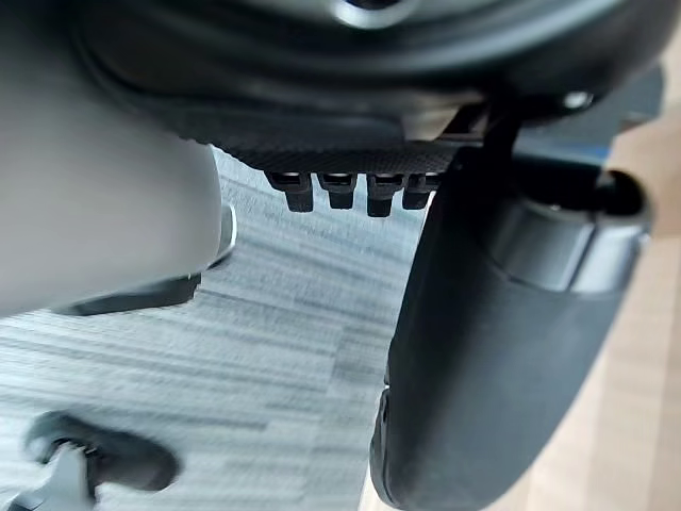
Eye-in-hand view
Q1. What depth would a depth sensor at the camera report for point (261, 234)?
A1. 53.8 cm

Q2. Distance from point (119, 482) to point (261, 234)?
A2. 40.5 cm

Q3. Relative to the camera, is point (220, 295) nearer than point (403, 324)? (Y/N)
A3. N

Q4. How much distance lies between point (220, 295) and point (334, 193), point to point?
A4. 41.7 cm

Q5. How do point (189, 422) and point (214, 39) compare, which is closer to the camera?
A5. point (214, 39)

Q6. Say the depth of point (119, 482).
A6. 43.5 cm

